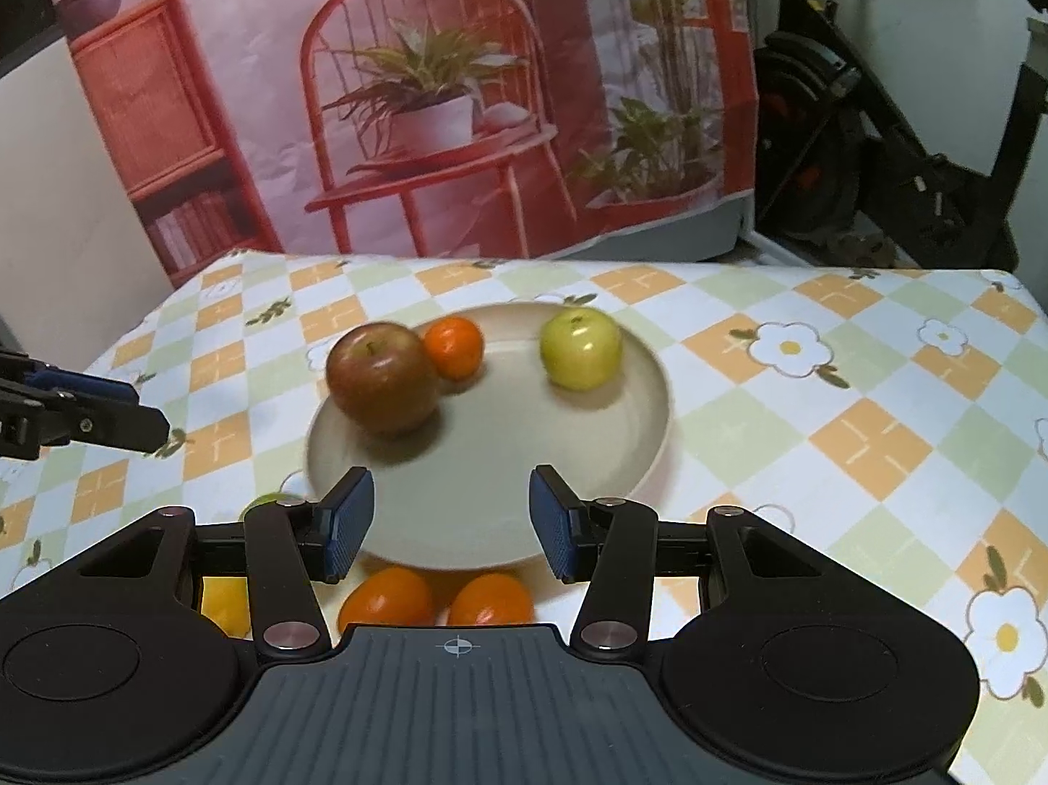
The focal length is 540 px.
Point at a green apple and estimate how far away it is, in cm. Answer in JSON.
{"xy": [578, 339], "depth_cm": 28.7}
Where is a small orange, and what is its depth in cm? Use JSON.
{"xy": [454, 339], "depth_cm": 32.3}
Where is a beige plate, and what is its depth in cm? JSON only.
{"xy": [449, 483], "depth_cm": 27.4}
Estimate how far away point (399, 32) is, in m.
0.75
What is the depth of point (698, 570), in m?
0.08
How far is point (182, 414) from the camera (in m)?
0.40
